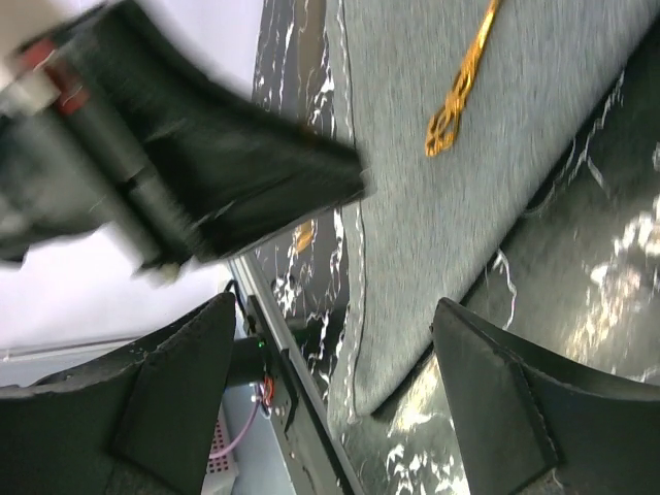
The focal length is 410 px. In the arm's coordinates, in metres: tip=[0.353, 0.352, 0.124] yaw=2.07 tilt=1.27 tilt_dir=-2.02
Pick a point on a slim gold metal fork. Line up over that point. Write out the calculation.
Slim gold metal fork: at (443, 124)
Going straight down, the gripper lands at: (526, 290)
Gap right in the picture ~ -0.049 m
Gap up in the picture ~ 0.096 m
Picture right, in the arm's axes = (cos(yaw), sin(yaw)) = (cos(2.07), sin(2.07)) = (-0.479, 0.878)
Picture up, in the arm's axes = (-sin(yaw), cos(yaw)) = (-0.878, -0.479)
Move = gap right * picture right + gap up * picture up = -0.049 * (-0.479, 0.878) + 0.096 * (-0.878, -0.479) = (-0.061, -0.089) m
Target = tip + move = (0.353, 0.352) + (-0.061, -0.089) = (0.292, 0.263) m
Distance to move = sqrt((-0.061)**2 + (-0.089)**2) = 0.108 m
Already lined up (within 0.02 m)? 0.108 >= 0.02, so no
